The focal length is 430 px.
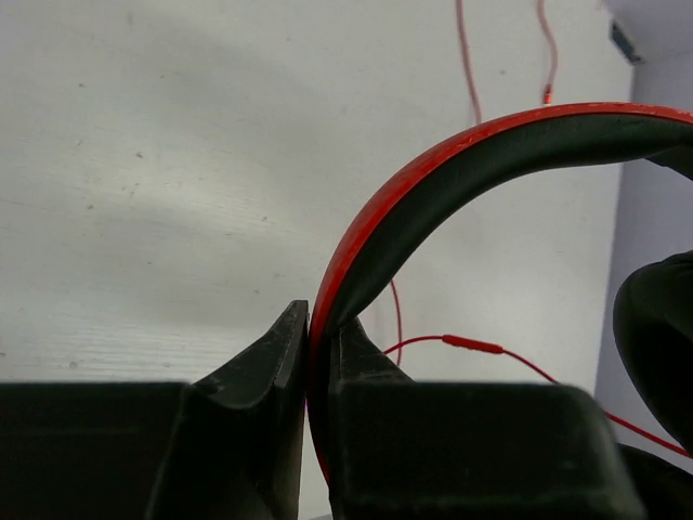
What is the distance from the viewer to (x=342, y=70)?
0.355 meters

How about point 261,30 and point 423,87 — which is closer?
point 261,30

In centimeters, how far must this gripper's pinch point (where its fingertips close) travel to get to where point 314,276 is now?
20.2

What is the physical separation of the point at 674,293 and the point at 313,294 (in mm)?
247

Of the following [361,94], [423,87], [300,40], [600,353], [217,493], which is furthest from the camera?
[600,353]

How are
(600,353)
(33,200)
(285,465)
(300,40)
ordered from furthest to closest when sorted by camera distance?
1. (600,353)
2. (300,40)
3. (33,200)
4. (285,465)

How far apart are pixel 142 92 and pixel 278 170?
0.105 meters

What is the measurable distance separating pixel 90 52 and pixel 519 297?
514 millimetres

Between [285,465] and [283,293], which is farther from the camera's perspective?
[283,293]

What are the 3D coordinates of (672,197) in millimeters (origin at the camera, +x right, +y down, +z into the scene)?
(579, -115, 727)

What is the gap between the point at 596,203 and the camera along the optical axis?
679mm

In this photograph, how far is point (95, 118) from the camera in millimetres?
248

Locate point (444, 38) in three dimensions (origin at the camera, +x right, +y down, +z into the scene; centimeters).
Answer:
(10.8, -23.0, 43.0)

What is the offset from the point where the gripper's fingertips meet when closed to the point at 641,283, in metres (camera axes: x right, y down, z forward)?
(0.119, -0.010, 0.008)

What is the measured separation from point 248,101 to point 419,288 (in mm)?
240

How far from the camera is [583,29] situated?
615 mm

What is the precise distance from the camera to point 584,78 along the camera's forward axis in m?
0.628

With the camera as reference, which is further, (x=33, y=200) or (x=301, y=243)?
(x=301, y=243)

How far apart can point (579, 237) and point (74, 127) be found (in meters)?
0.666

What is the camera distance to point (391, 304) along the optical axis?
0.408 metres

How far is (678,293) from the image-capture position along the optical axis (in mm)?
146

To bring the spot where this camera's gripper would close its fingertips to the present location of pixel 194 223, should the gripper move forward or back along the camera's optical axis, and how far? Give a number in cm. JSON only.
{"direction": "forward", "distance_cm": 13.9}

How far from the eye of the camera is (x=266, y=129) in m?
0.316

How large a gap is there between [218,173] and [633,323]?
0.253 metres

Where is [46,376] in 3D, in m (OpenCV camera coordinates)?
(-0.168, 0.064, 0.241)

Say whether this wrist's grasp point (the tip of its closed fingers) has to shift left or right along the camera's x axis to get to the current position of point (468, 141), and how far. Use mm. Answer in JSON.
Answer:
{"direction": "right", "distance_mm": 39}

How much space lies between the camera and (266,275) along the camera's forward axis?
12.77 inches
